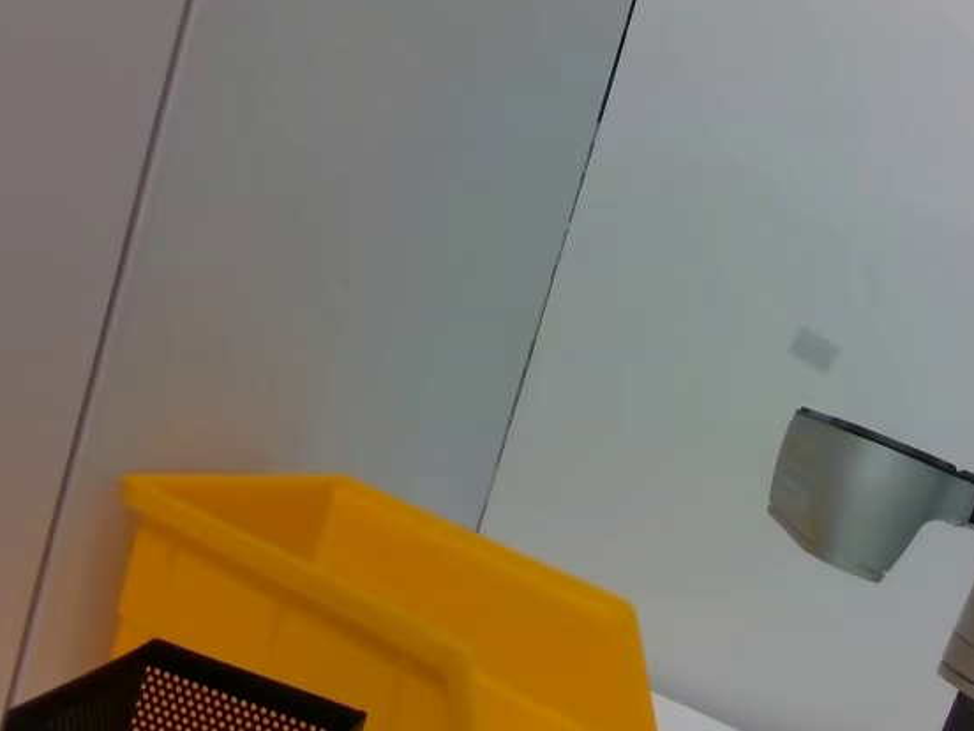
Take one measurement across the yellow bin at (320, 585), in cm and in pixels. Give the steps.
Physical size ~ 22.9 cm
Opposite edges: (117, 643), (641, 650)
Size in pixels = sqrt((641 - 117)**2 + (650 - 643)**2) = 524 px
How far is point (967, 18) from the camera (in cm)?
70.7
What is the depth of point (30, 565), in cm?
44.2
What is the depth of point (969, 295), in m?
0.711
